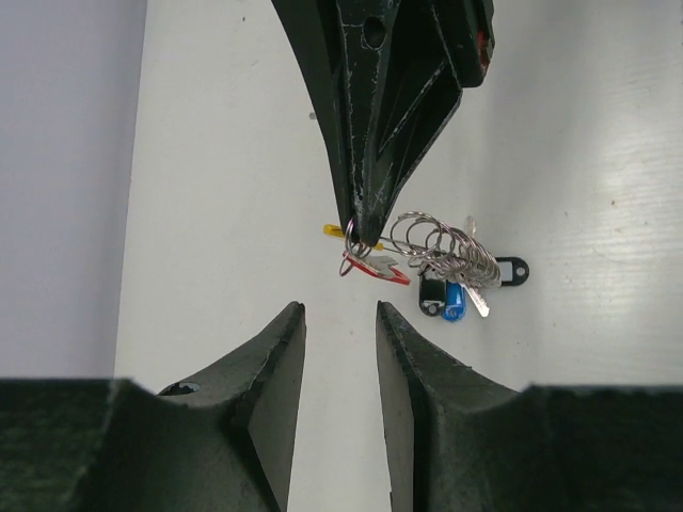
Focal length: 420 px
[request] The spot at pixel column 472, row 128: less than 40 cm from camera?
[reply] yes
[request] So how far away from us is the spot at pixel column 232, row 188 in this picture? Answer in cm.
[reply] around 51.9 cm
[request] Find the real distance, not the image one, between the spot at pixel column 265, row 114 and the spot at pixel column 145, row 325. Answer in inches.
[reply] around 13.7 in
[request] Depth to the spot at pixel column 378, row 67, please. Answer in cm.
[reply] around 14.0 cm
